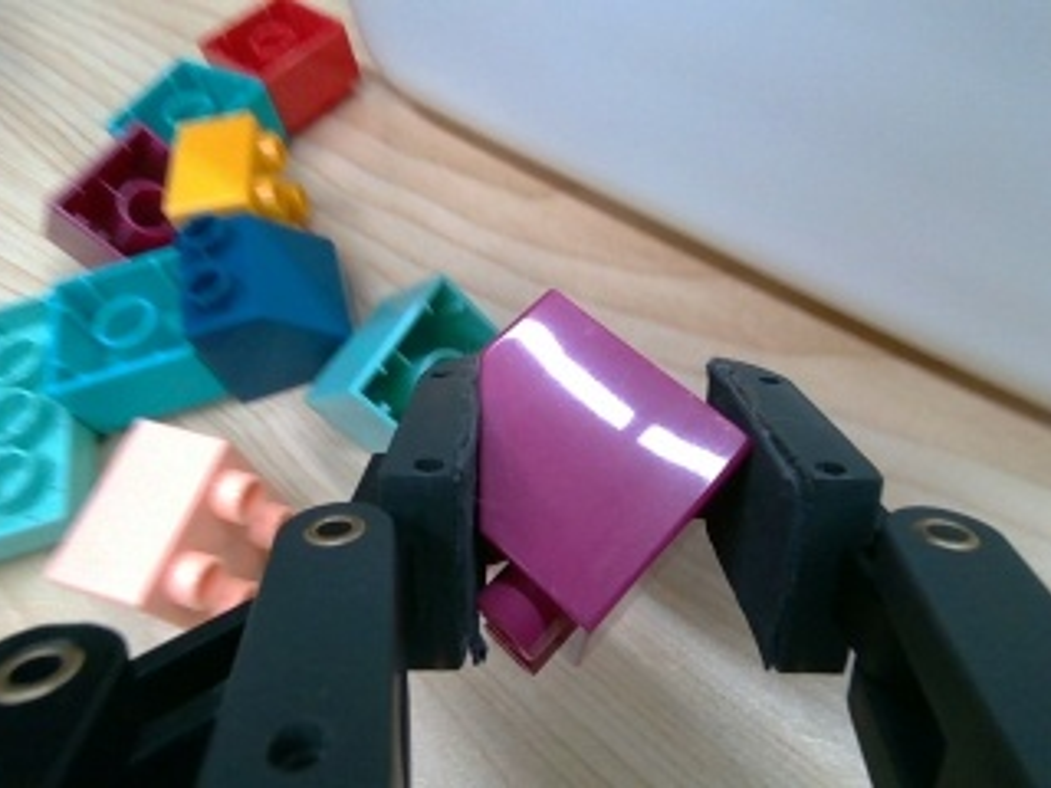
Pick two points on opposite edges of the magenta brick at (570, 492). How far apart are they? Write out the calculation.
Physical size ~ 2.8 cm
Endpoints: (484, 415), (648, 561)
Size in pixels = sqrt((648 - 484)**2 + (561 - 415)**2) = 220 px
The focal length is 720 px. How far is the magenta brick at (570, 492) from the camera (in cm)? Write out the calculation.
Distance = focal length * physical size / size in pixels = 720 * 2.8 / 220 = 9.2 cm
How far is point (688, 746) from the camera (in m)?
0.125
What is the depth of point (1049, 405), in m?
0.142
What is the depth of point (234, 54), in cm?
21.3
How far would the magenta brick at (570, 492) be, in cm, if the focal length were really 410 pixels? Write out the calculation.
Distance = focal length * physical size / size in pixels = 410 * 2.8 / 220 = 5.2 cm
